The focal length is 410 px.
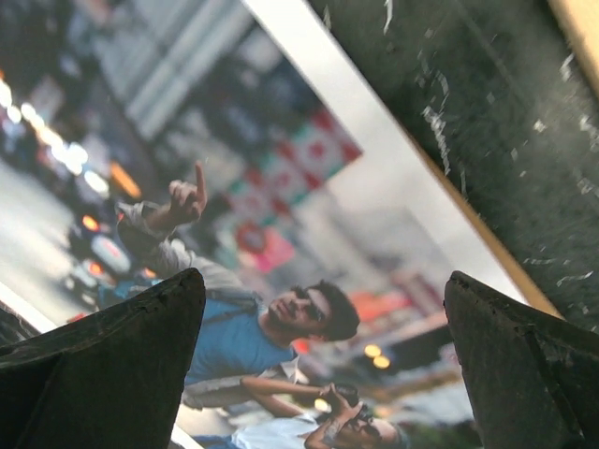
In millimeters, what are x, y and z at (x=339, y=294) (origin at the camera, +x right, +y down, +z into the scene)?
(20, 35, 200)

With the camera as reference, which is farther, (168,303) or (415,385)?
(415,385)

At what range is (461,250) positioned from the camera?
16.4 centimetres

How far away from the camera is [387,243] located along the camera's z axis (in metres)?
0.17

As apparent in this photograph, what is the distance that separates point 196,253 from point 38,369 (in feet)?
0.50

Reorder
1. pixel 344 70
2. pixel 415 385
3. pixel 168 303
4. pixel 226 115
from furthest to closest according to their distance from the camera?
pixel 415 385 > pixel 226 115 > pixel 344 70 > pixel 168 303

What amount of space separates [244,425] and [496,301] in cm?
24.6

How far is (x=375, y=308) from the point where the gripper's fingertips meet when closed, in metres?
0.06

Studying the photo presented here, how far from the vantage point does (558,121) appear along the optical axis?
0.434 feet

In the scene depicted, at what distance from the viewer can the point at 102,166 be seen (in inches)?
8.18

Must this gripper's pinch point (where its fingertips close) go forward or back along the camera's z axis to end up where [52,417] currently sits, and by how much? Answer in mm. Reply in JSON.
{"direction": "back", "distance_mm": 78}

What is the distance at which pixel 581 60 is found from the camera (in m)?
0.12

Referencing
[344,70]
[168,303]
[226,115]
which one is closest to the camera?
[168,303]

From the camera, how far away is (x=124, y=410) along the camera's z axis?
0.09 metres

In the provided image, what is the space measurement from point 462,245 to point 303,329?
0.10 m

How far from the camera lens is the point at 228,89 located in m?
0.16

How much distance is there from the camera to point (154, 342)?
11.0 cm

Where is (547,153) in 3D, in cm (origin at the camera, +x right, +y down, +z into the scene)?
(8.9, -2.5, 13.9)

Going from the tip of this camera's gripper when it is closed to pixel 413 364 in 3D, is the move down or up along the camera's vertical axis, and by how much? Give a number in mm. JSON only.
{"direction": "down", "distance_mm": 54}

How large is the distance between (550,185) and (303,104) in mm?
98

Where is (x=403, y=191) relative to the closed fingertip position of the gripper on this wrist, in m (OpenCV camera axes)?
(0.033, -0.032, 0.011)

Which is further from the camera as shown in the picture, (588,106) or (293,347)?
(293,347)

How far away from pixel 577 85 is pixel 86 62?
19.1cm

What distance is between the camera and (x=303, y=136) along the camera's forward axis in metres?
0.16

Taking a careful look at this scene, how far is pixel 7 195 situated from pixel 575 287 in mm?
297

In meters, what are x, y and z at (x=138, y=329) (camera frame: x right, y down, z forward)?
(-0.039, 0.026, 0.101)
